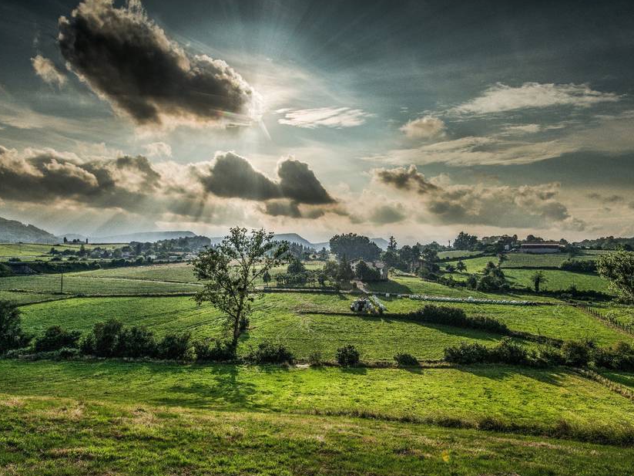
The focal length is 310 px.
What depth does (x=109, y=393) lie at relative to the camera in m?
28.6

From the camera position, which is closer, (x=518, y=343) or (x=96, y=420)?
(x=96, y=420)

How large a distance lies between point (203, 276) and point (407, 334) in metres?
38.0

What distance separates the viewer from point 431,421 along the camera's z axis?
2478cm

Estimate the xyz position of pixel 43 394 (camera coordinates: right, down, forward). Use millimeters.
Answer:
(-23979, 13876, 27457)

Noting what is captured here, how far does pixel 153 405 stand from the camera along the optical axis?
25254 millimetres

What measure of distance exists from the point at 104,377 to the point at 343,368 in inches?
1096

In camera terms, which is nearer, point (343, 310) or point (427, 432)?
point (427, 432)

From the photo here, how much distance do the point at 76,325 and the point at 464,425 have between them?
69.4 metres

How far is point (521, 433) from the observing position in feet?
77.6

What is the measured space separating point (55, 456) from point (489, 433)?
27.4 m

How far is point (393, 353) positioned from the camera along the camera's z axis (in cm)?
4648

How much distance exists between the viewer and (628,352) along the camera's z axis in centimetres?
4141

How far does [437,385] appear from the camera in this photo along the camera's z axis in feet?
113

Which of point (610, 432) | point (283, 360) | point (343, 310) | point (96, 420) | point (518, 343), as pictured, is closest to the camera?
point (96, 420)

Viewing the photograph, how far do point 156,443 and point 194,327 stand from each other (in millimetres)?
46462

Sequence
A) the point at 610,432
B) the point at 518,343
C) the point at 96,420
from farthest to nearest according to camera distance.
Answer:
the point at 518,343, the point at 610,432, the point at 96,420

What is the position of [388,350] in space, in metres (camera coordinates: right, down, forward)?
(11.44, 18.08, 47.96)

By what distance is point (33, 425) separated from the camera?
680 inches

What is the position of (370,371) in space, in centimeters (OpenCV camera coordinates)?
(711, 1761, 3956)

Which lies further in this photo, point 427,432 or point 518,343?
point 518,343

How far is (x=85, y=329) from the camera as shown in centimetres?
5862

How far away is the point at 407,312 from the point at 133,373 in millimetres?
54393
